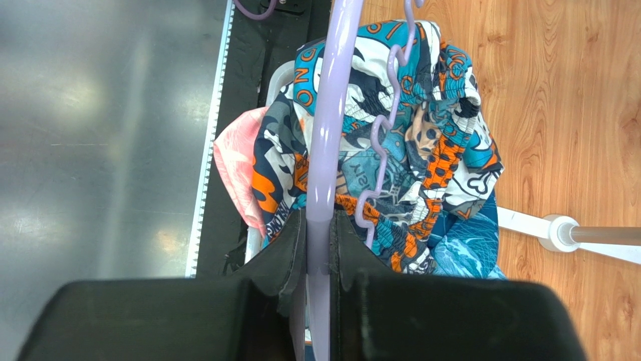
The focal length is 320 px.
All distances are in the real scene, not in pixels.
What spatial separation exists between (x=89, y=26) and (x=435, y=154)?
20.35 inches

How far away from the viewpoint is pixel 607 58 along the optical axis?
0.562 m

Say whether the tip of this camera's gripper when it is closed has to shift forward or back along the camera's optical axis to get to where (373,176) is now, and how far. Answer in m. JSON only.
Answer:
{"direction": "forward", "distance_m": 0.210}

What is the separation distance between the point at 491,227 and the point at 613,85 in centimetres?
42.1

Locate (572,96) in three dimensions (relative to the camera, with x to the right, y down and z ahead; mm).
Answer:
(441, -142, 550)

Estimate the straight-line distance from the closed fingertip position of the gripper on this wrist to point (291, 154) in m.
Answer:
0.226

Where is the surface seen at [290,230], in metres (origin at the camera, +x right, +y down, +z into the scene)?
(-0.009, 0.018, 0.114)

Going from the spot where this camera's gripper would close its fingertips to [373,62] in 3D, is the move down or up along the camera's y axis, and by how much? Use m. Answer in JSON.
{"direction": "up", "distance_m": 0.129}

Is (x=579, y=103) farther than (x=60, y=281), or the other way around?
(x=579, y=103)

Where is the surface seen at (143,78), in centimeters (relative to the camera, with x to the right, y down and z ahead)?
(-25.4, -14.8, 47.2)

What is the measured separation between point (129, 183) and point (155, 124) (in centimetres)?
9.3

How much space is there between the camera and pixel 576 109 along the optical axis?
549 millimetres

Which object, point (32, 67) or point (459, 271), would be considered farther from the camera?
point (32, 67)

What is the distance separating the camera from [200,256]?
0.461 meters

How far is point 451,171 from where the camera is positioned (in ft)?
1.102

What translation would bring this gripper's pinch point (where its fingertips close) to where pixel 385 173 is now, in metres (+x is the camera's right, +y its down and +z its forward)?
(0.077, -0.024, 0.205)

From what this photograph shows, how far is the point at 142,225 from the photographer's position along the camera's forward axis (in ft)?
1.500

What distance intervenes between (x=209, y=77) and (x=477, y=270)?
0.445m

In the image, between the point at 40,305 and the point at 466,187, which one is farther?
the point at 40,305

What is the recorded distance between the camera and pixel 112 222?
454 mm

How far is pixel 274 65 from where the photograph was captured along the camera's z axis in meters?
0.495

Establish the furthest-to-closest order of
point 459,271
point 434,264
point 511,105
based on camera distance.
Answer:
point 511,105 > point 459,271 > point 434,264

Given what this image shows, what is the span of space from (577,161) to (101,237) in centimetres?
75.9

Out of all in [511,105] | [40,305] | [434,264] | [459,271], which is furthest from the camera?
[511,105]

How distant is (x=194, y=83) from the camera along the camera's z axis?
47.8 centimetres

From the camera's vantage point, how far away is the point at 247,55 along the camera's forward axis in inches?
19.20

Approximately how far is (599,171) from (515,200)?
0.547ft
